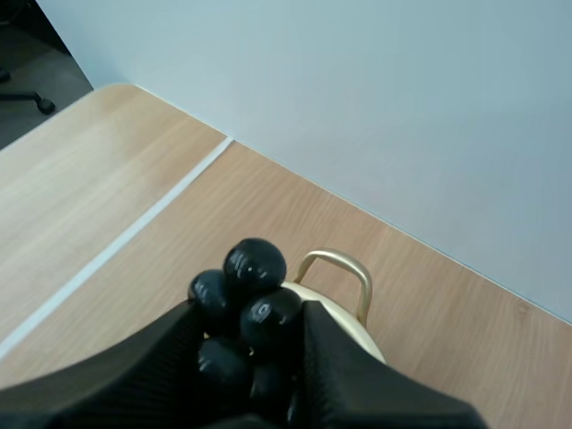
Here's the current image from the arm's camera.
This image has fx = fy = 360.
Query: How far is the surface at (397,383) from the surface at (420,14)? Round it.
Result: 7 inches
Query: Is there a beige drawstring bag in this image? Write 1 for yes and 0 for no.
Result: 0
Query: If you stretched a string from the grapes at (242,303) straight to the surface at (350,102), how long would it be? Round it. If it isn't there, say 'skip'.
Result: 8 inches
